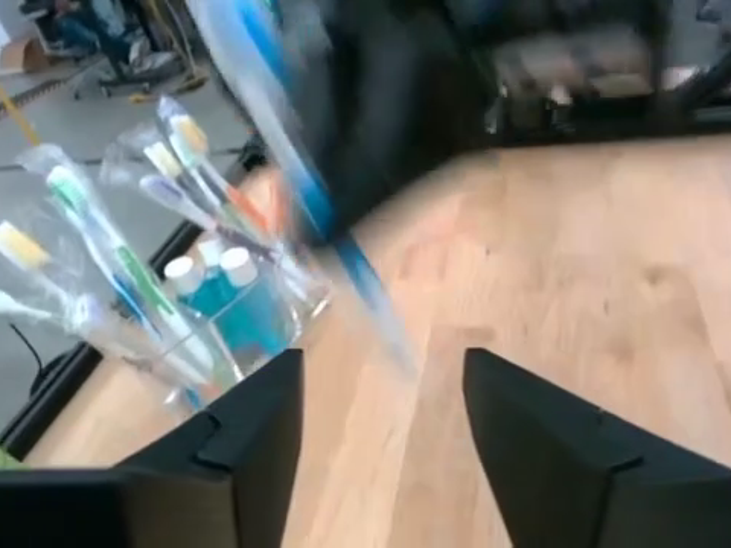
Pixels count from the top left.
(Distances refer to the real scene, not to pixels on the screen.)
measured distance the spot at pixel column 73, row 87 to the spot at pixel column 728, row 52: 5.44 metres
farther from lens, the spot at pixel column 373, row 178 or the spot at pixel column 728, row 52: The spot at pixel column 728, row 52
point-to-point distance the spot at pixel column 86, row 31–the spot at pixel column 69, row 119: 0.83 metres
